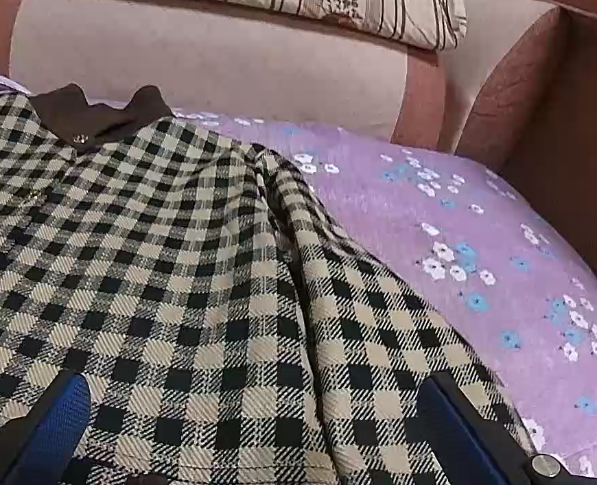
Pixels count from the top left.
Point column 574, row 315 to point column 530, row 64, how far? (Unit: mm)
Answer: The distance is about 505 mm.
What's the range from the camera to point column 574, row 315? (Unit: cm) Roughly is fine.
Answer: Depth: 35 cm.
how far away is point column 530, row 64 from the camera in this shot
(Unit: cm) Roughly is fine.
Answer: It's 63 cm away.
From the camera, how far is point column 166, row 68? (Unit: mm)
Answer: Approximately 558 mm.
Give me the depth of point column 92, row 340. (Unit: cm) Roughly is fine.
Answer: It's 19 cm away.
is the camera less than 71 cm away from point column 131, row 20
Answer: Yes.
